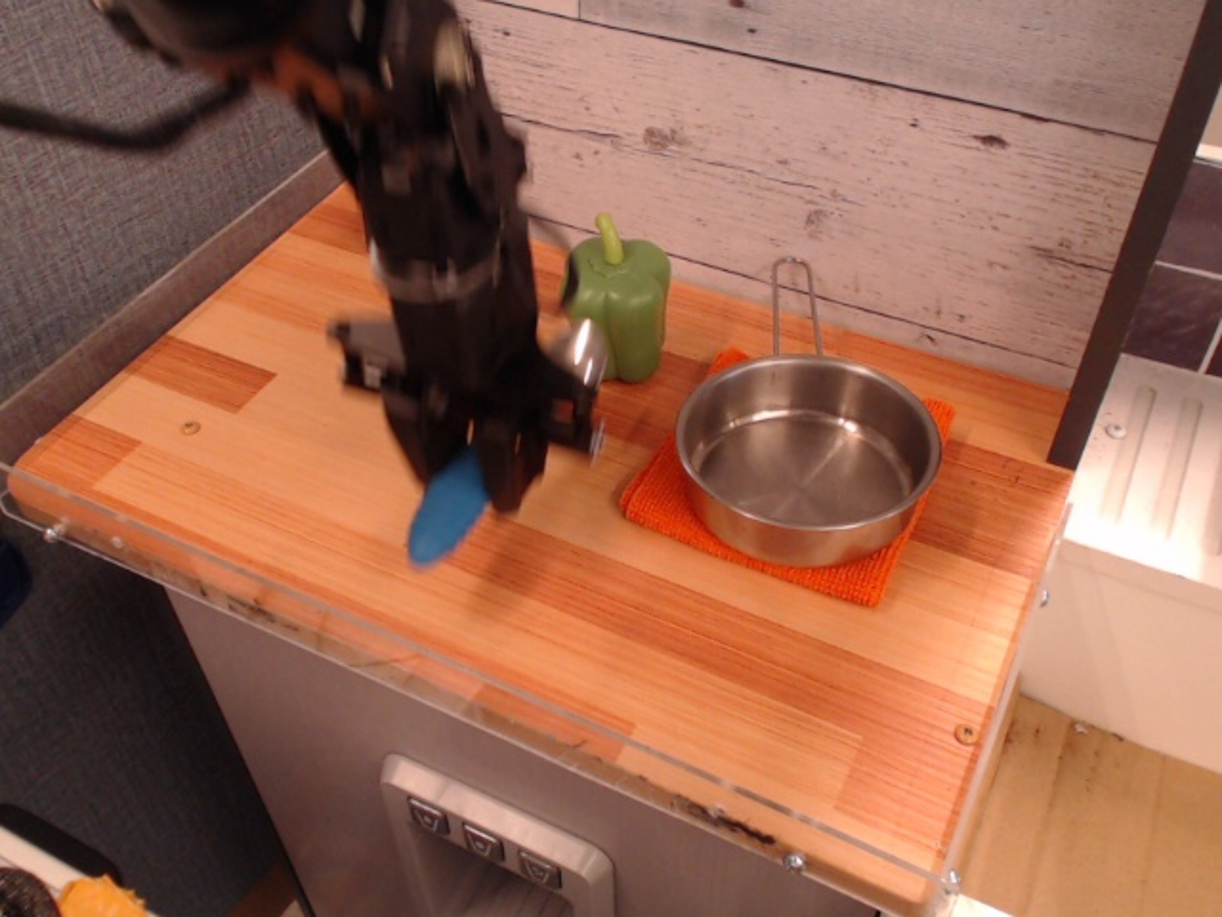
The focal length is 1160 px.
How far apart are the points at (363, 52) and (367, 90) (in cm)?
0.9
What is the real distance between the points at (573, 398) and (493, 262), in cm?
5.1
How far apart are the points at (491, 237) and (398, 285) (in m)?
0.034
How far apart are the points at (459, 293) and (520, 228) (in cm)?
4.2
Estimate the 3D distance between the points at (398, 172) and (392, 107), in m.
0.045
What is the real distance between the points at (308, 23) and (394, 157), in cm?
10.4
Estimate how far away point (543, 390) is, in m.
0.381
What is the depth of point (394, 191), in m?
0.334
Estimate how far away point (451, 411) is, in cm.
41.1
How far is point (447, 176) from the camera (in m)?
0.329
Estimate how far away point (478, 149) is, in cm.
32.7
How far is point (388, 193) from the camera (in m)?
0.335
